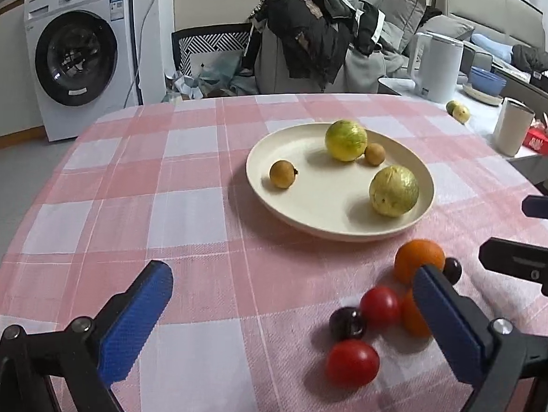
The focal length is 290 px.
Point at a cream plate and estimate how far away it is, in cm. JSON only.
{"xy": [327, 202], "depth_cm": 28.3}
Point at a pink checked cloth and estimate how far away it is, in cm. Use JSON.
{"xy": [228, 394], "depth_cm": 13.6}
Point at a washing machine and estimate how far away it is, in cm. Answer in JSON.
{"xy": [79, 24], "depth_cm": 90.8}
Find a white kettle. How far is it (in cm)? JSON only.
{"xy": [436, 77], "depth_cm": 81.7}
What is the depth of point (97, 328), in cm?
6.1
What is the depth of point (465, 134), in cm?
45.7
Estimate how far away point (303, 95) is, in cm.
53.3
